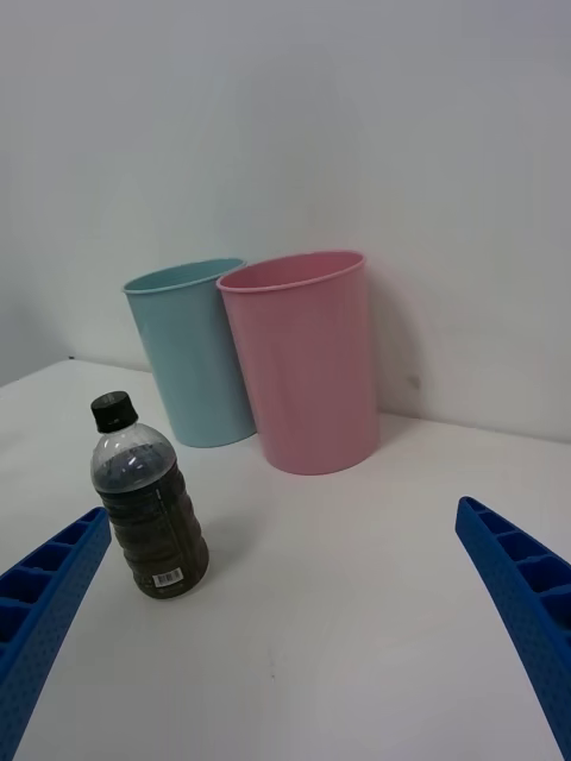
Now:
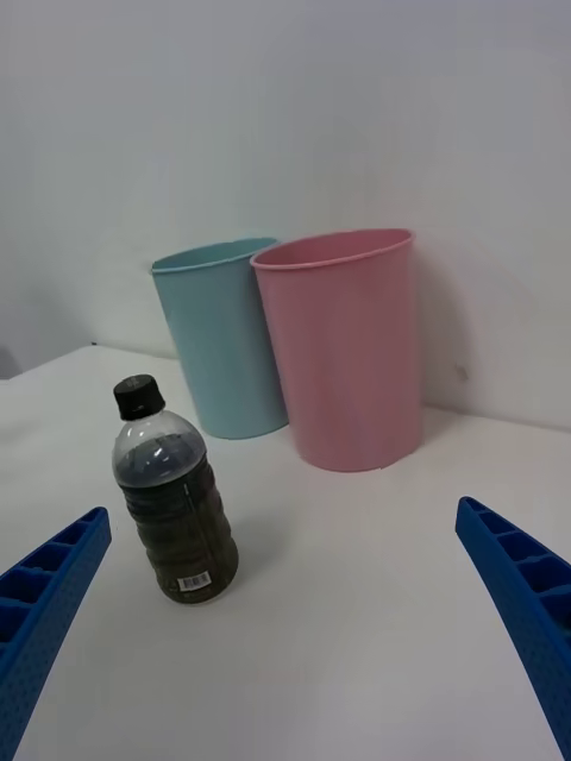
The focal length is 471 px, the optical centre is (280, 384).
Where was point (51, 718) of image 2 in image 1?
[38, 705]
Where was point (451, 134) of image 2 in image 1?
[394, 169]
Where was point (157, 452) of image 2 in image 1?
[131, 461]
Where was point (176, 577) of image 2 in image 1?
[151, 574]
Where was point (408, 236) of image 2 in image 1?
[361, 258]
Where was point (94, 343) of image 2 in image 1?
[72, 357]
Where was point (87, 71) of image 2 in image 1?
[60, 100]
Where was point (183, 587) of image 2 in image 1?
[158, 583]
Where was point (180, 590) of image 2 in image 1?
[155, 586]
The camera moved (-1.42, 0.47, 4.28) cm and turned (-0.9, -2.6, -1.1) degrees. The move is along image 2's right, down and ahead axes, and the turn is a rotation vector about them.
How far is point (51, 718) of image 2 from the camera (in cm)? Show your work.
Match in image 1: (38, 705)
Lens distortion: too large to triangulate
Depth by eye ≈ 30.6 cm
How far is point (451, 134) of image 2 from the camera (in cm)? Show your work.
Match in image 1: (394, 169)
Lens distortion: small
Corrected for the turn = (394, 169) rotated by (0.9, 2.6, 1.1) degrees = (422, 160)
Parallax in x = 422 - 451 = -29 px
Pixels from centre = 422 - 280 = 142 px
Depth = (focal length * move right - pixels from centre * move ahead) / parallax = (471 * (-1.42) - 142 * 4.28) / (-29) = (-668.82 - 607.76) / (-29) = -1276.58 / (-29) = 44.0 cm
